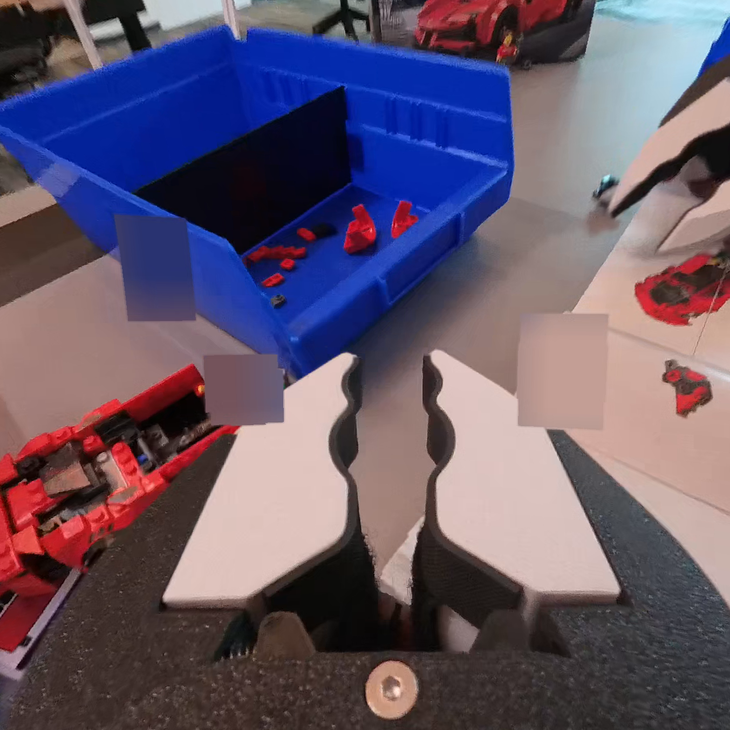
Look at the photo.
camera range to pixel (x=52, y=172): 0.275 m.
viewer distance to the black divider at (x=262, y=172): 0.326 m.
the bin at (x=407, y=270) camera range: 0.251 m.
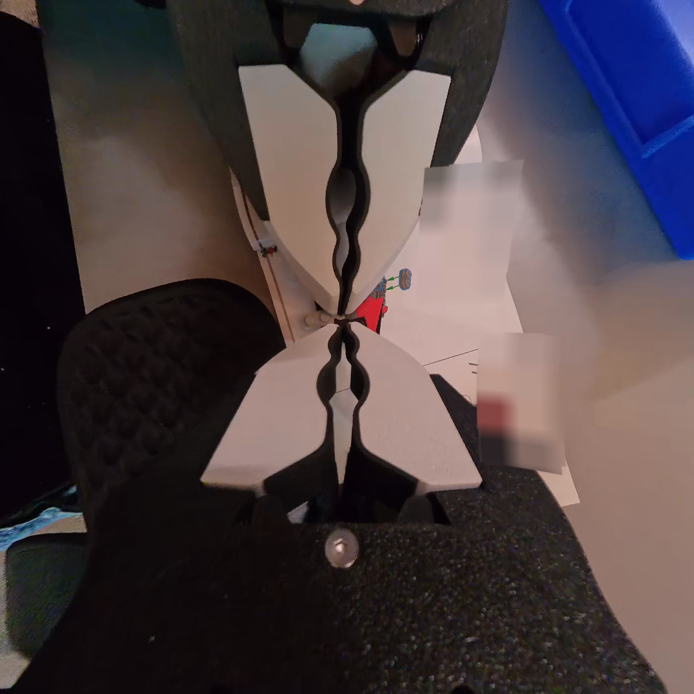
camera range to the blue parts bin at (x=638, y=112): 0.124 m.
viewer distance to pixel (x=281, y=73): 0.080 m.
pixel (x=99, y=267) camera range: 0.173 m.
